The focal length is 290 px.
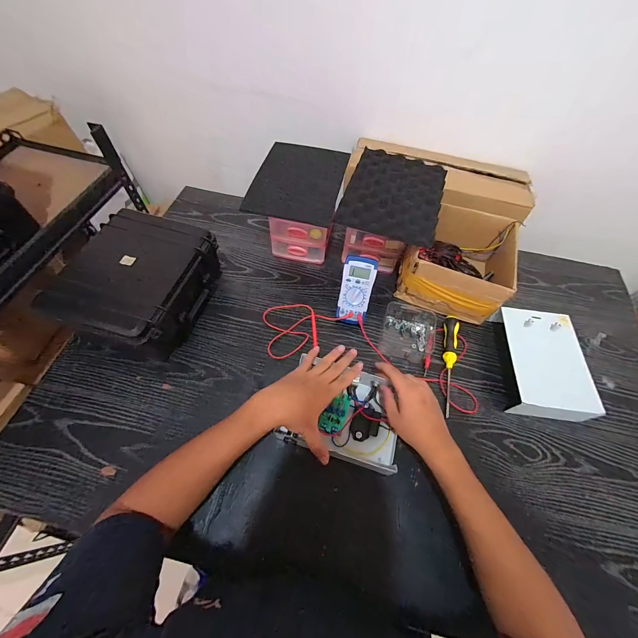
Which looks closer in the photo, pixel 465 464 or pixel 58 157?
pixel 465 464

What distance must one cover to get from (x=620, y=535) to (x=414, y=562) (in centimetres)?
35.6

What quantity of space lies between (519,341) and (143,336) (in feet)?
2.288

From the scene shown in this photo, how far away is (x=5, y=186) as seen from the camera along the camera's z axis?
1.783 feet

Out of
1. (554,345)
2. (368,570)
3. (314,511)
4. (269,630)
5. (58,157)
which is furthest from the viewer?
(58,157)

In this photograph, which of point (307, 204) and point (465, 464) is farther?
point (307, 204)

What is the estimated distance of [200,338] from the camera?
59.4 cm

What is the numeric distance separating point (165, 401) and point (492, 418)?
619 mm

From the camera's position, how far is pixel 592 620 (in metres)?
0.428

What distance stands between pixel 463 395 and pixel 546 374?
5.86 inches

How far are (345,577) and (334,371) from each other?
30.0cm

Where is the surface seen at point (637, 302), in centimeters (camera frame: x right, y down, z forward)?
(135.3, -6.9, 122.7)

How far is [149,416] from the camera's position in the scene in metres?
0.525

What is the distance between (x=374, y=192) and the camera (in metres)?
0.602

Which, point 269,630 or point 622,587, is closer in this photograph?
point 269,630

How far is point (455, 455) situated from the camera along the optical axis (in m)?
0.428

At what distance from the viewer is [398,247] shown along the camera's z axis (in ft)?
2.116

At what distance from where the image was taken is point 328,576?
428 millimetres

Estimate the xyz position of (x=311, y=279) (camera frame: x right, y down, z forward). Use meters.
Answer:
(-0.018, -0.095, 0.705)

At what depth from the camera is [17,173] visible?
639 mm

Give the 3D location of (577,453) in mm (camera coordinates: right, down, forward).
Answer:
(477, 247, 533)

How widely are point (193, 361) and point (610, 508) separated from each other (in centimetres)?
78.4

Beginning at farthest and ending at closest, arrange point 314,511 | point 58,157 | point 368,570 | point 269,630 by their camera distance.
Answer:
point 58,157 → point 314,511 → point 368,570 → point 269,630
